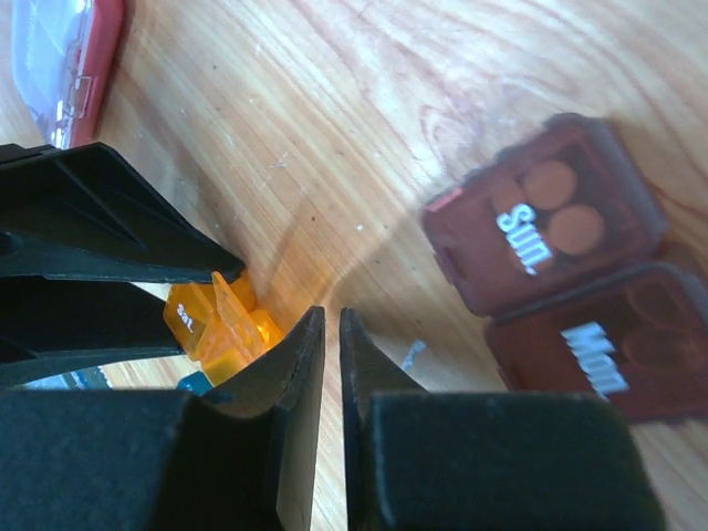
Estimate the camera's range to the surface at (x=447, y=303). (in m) Around 0.124 metres.
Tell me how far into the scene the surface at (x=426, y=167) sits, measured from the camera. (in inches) Maybe 4.6 inches.
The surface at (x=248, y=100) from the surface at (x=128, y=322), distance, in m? I'd say 0.114 metres.
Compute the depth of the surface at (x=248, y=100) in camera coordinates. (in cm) It's about 15.4 centimetres away.
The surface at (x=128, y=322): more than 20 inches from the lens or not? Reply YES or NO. NO
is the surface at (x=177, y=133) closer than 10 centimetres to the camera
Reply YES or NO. NO
